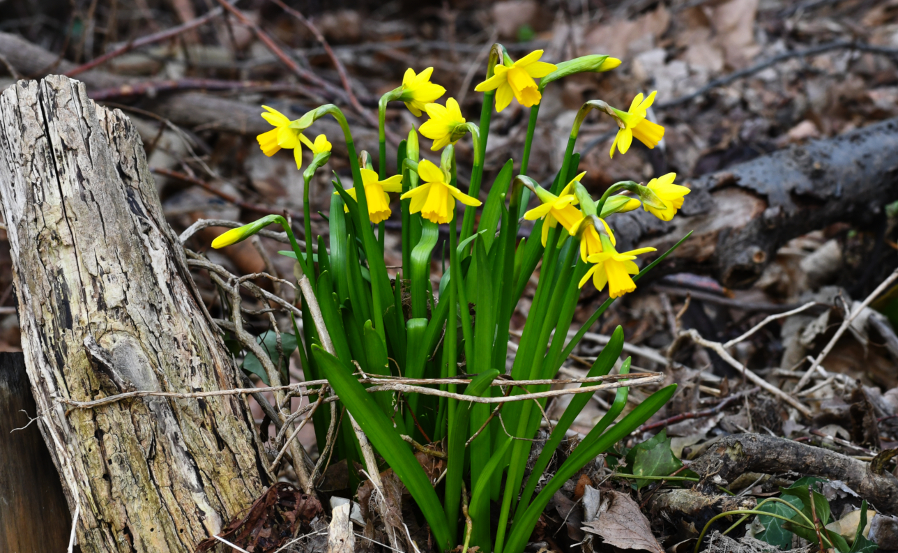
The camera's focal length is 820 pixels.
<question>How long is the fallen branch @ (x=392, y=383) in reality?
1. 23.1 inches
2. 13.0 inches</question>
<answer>2.</answer>
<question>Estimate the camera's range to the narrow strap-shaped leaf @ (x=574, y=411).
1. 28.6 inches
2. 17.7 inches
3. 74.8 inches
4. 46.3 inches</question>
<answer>2.</answer>
